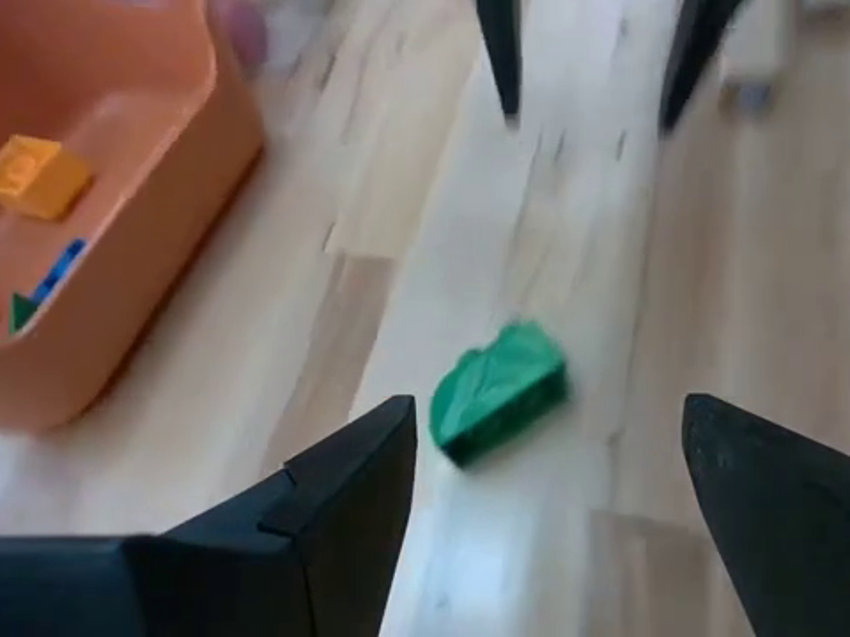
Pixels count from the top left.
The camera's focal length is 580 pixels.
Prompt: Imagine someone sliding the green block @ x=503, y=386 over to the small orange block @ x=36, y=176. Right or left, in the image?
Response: Left.

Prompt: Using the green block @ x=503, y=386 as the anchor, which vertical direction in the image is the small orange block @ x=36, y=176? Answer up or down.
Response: Up.

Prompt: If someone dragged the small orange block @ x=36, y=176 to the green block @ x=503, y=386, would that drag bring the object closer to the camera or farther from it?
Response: Closer.

